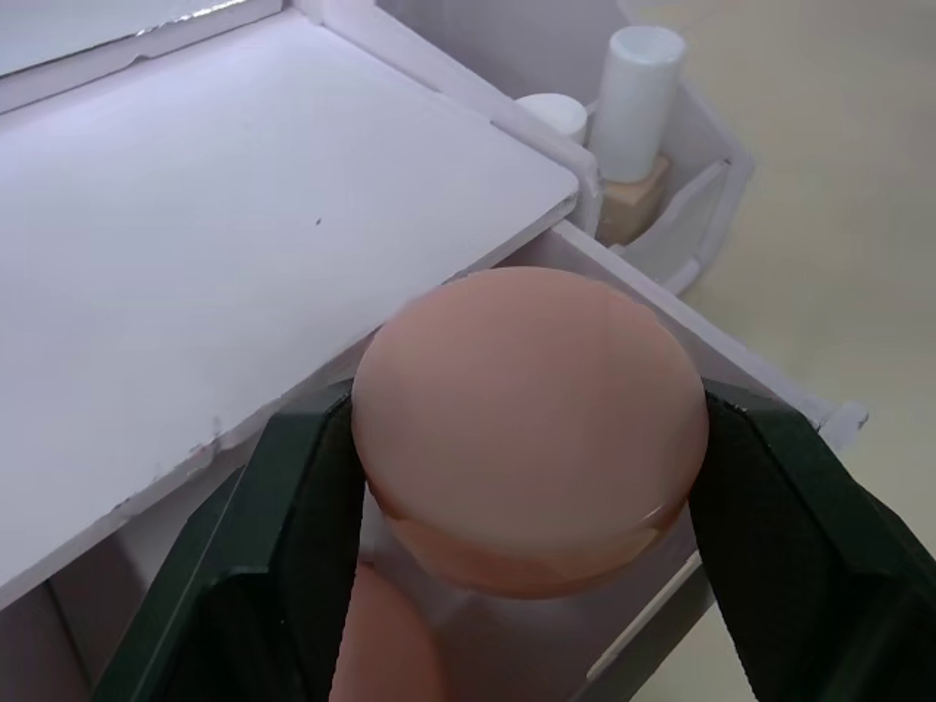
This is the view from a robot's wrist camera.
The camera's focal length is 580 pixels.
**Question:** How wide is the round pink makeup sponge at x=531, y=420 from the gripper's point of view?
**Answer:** Just about 2.1 inches.

